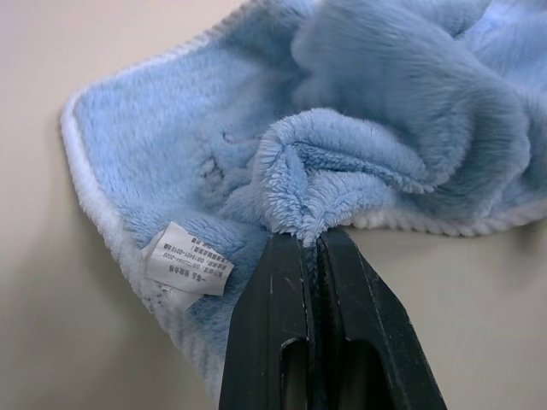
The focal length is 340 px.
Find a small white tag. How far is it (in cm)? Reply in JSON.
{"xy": [188, 266], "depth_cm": 9.4}
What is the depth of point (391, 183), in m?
0.098
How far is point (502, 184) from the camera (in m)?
0.094
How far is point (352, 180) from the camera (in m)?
0.096
